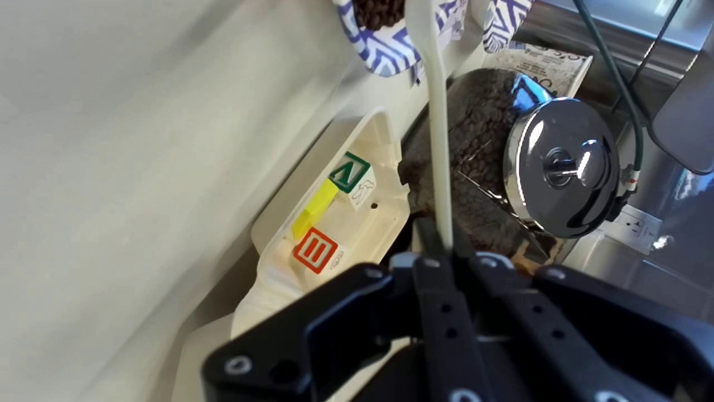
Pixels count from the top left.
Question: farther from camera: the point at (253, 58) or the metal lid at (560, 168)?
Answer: The metal lid at (560, 168)

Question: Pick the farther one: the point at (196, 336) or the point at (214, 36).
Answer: The point at (196, 336)

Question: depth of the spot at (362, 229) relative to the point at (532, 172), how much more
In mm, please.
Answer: Approx. 83 millimeters

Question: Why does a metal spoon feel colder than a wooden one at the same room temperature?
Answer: Metal conducts heat away from your hand faster than wood does.

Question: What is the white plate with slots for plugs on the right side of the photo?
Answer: An electrical outlet

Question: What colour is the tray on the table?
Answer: Cream or off-white

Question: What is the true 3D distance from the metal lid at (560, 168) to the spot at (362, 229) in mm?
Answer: Approx. 205 millimeters

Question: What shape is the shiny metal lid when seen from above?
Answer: Round

